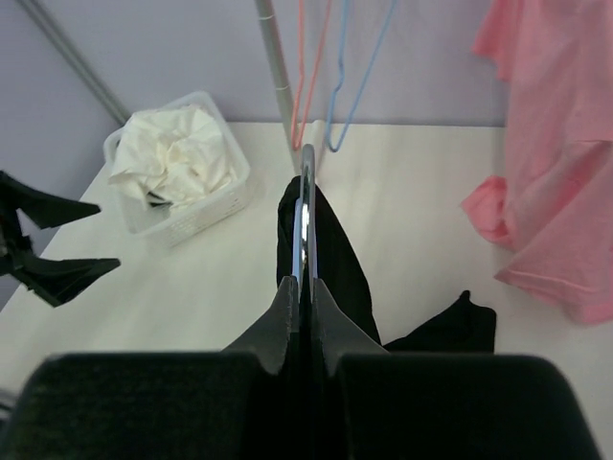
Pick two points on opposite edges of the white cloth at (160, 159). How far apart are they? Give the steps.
Real span ≈ 22.3 cm
Opposite edges: (113, 165), (226, 153)
Span in the image = √((226 - 113)² + (165 - 153)²) = 114 px
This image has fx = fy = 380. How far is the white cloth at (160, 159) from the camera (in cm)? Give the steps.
Distance = focal length × real span / span in the image = 380 × 22.3 / 114 = 74.3 cm
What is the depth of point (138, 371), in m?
0.03
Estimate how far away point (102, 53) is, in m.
0.87
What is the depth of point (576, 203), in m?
0.28
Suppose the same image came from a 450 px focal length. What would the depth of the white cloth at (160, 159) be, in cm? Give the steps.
Distance = focal length × real span / span in the image = 450 × 22.3 / 114 = 88.0 cm
